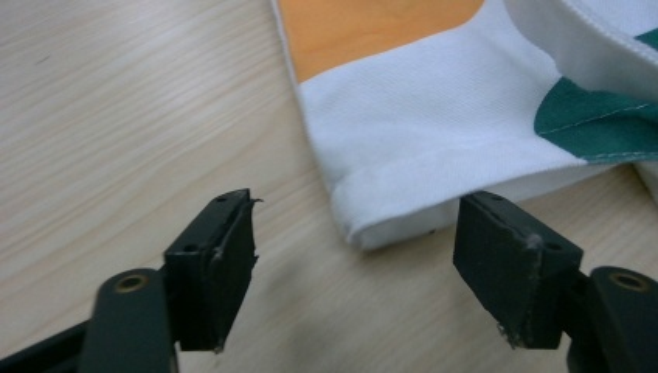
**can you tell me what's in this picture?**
a black two-fingered gripper is near the folded corner of a white cloth item with orange and green patches, on a light wood-grain surface.

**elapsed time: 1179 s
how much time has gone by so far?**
1179 seconds have gone by.

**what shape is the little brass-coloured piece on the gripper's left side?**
it's round, like a small ring.

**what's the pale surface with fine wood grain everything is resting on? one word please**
table

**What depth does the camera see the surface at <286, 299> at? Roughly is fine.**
115mm

